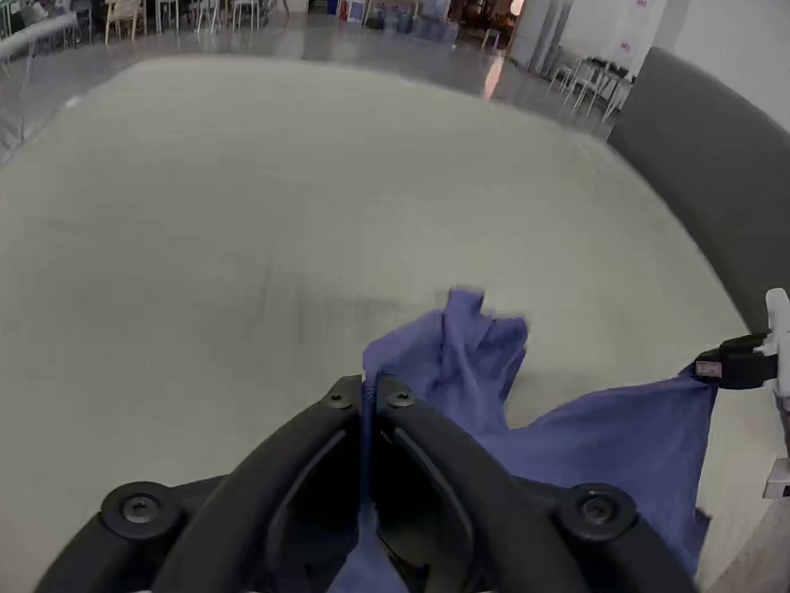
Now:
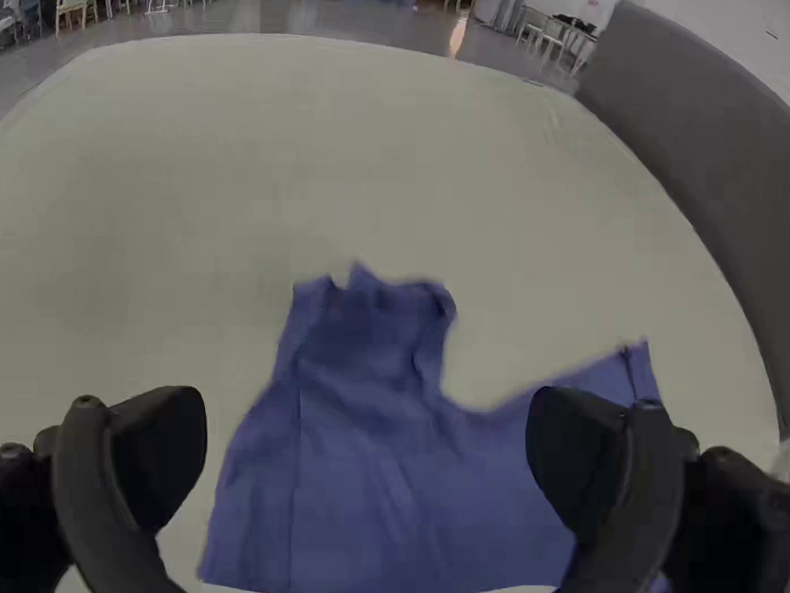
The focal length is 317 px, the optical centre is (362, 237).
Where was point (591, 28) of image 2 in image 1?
[623, 72]
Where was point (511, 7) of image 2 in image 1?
[547, 49]
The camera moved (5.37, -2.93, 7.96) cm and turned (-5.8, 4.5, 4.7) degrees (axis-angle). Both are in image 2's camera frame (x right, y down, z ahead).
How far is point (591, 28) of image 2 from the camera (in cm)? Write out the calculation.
In image 1: (623, 72)
Lens distortion: too large to triangulate
Depth ≈ 390.6 cm
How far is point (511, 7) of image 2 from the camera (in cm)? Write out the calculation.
In image 1: (547, 49)
Lens distortion: too large to triangulate
Depth ≈ 480.0 cm
